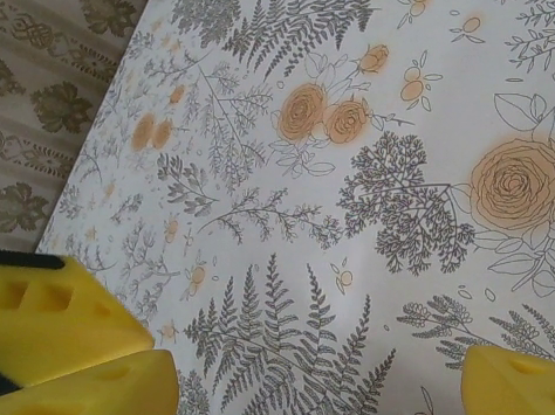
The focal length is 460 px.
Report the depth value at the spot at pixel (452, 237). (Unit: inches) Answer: 7.6
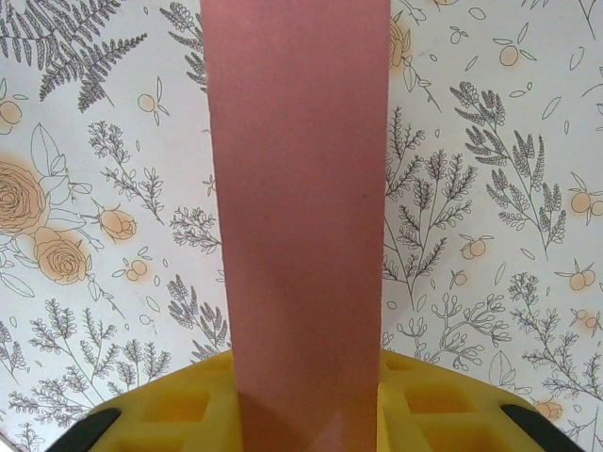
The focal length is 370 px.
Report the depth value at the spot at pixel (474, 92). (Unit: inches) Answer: 7.2
